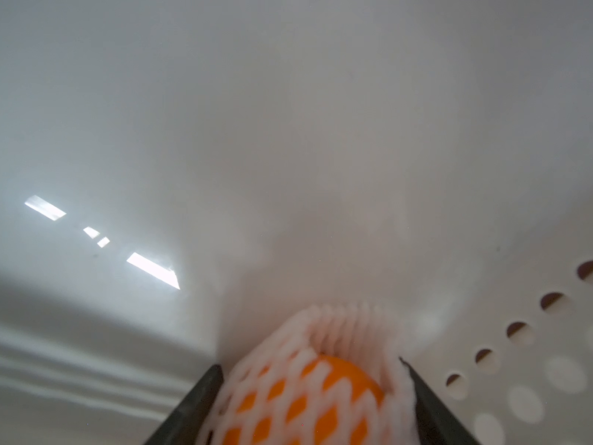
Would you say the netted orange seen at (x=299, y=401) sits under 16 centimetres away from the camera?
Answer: Yes.
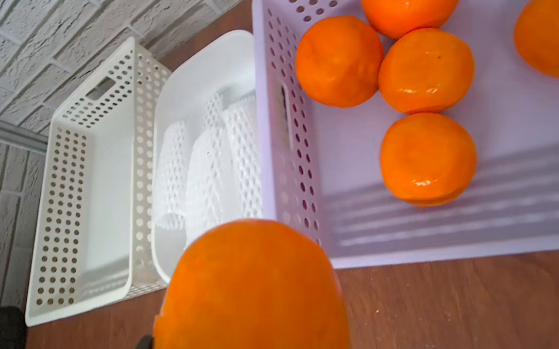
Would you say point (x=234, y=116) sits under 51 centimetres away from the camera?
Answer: Yes.
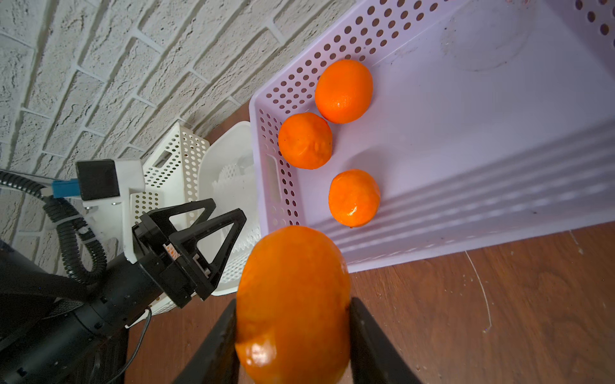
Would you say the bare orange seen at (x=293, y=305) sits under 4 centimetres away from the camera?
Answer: No.
